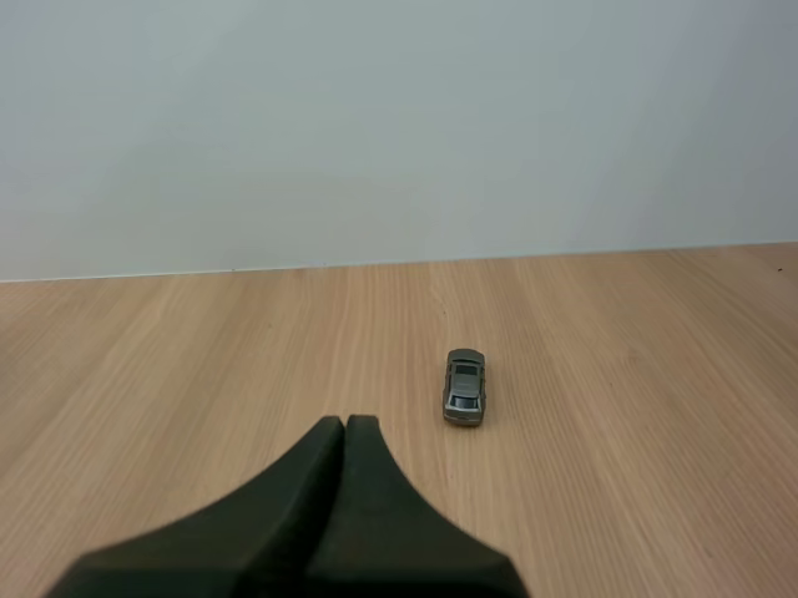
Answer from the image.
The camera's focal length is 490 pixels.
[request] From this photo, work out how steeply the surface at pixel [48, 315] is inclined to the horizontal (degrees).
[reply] 0 deg
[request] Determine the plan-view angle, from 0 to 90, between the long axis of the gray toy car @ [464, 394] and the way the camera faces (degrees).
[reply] 10 deg
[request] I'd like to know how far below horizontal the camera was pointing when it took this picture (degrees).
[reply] 32 deg
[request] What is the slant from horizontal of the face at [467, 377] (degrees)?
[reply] 3 deg
